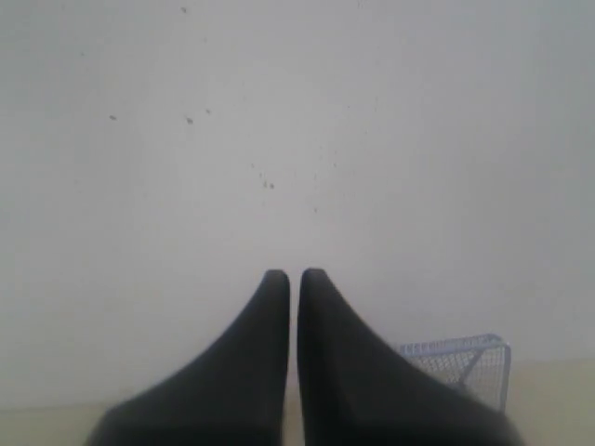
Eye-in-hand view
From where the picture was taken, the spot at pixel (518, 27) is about 24.0 inches away.
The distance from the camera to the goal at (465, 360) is 27.6 inches.
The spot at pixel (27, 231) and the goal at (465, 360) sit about 25.4 inches from each other.
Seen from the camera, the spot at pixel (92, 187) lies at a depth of 23.5 inches.
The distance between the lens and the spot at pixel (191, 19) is 22.4 inches.
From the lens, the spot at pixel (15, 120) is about 22.4 inches away.
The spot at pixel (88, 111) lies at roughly 22.8 inches from the camera.
